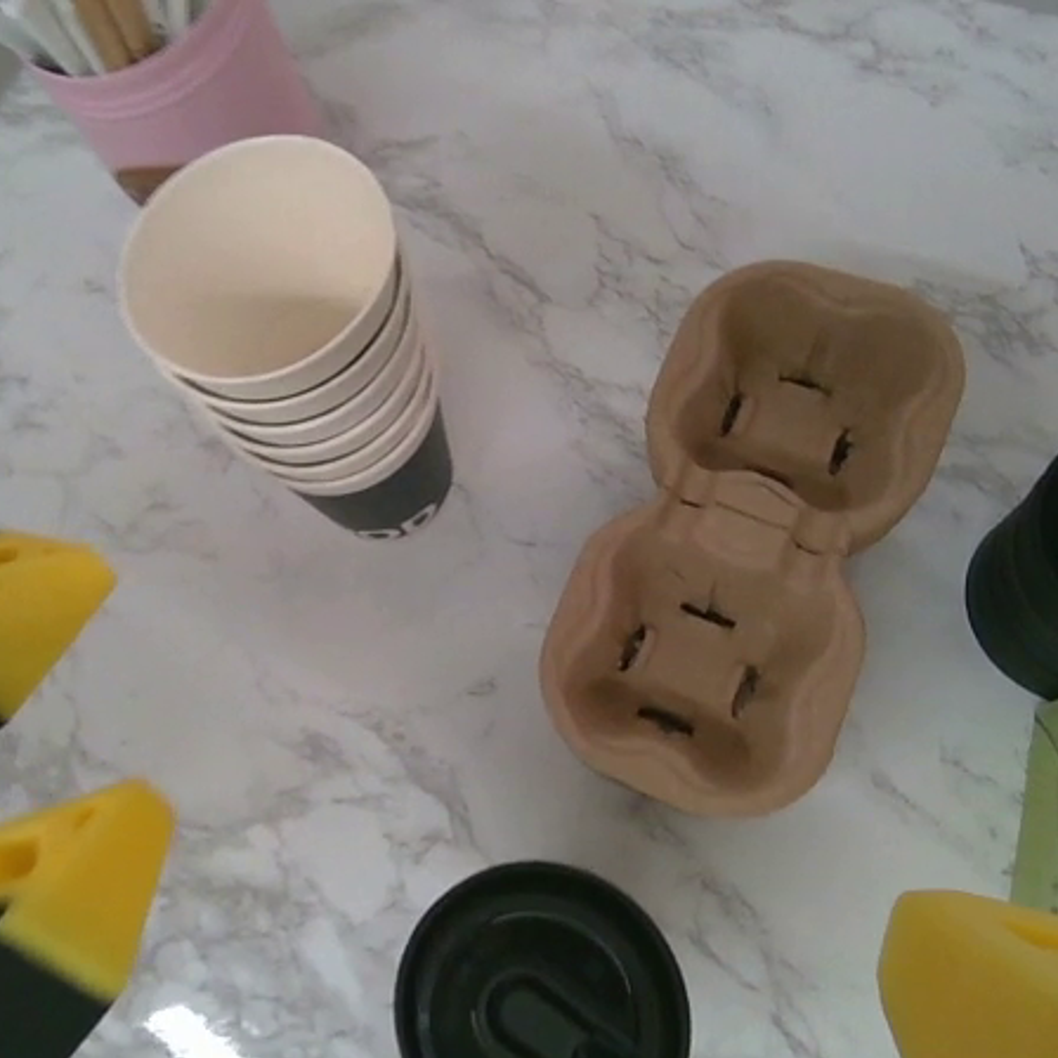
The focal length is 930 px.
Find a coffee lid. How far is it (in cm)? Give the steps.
Pixel: (541, 1002)
Endpoints: (395, 996), (686, 996)
Span in the image = 686 − 395 = 291 px
Actual span ≈ 8.7 cm
Distance from the camera = focal length × actual span / span in the image = 930 × 8.7 / 291 = 27.8 cm
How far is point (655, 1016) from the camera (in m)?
0.263
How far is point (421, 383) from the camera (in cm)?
33.2
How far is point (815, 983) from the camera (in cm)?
36.2
